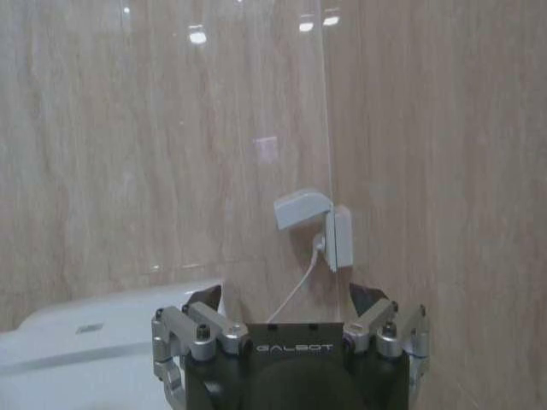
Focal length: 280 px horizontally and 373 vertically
Please tell me the depth of the spot at x=430, y=109 as seen from the camera. A rough figure will do.
27 cm
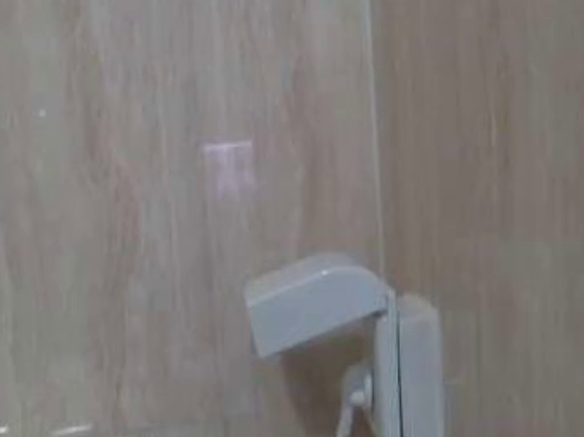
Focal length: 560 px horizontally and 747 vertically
Please tell me the depth of the spot at x=62, y=41 as seen from the camera. A rough figure will do.
55 cm
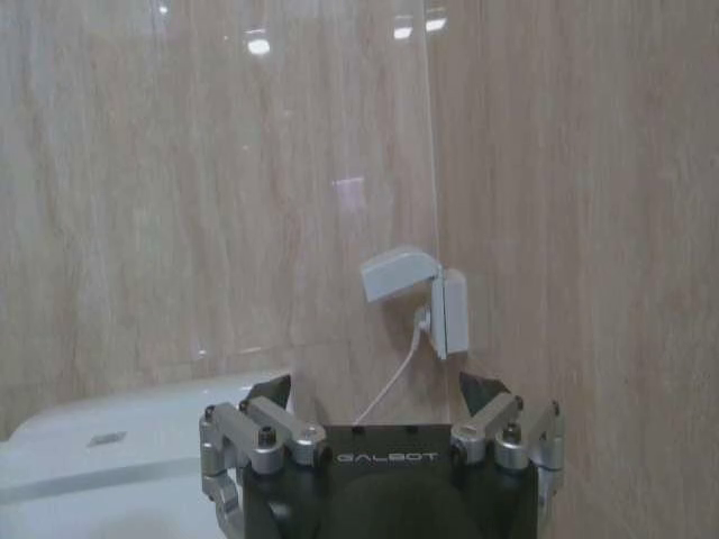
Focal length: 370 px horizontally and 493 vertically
Please tell me the depth of the spot at x=233, y=167 as seen from the camera. A rough figure will do.
65 cm
